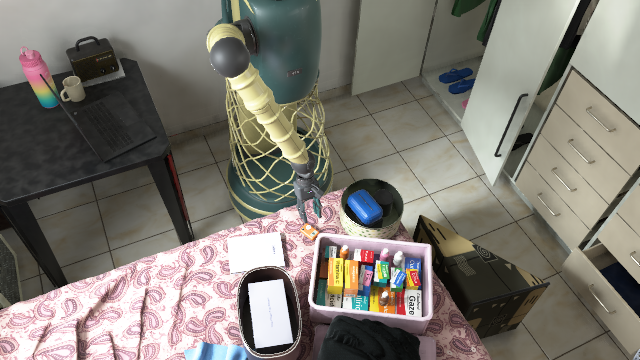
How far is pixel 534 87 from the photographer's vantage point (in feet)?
8.025

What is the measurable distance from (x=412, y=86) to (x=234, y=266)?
2.037 m

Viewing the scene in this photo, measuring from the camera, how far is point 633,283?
2576mm

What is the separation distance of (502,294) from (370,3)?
1.636 meters

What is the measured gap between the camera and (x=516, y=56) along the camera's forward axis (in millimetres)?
2555

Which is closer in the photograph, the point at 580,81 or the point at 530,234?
the point at 580,81

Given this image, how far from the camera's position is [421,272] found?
80.07 inches

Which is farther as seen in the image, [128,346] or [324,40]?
[324,40]

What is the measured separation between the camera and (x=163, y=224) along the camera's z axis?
284.5 cm

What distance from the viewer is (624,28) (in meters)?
2.056

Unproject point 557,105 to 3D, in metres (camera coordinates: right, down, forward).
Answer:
(1.082, -0.339, 2.503)

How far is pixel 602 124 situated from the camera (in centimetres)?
225.5

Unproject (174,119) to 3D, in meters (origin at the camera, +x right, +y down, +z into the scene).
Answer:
(-0.811, -0.337, 3.064)

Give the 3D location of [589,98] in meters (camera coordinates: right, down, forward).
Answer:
(1.136, -0.344, 2.317)

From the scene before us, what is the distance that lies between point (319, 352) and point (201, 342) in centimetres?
39.0

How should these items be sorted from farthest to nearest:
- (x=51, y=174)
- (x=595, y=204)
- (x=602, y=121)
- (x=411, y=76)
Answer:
(x=411, y=76), (x=595, y=204), (x=602, y=121), (x=51, y=174)

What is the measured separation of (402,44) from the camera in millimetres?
3248

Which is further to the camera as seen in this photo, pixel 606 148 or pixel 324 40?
pixel 324 40

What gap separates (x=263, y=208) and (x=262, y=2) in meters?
1.096

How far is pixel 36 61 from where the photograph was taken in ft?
7.168

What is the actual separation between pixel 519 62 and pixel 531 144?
0.455 meters

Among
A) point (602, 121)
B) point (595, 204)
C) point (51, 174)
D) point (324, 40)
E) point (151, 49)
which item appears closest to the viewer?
point (51, 174)

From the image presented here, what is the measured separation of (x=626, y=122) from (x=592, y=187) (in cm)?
38.6
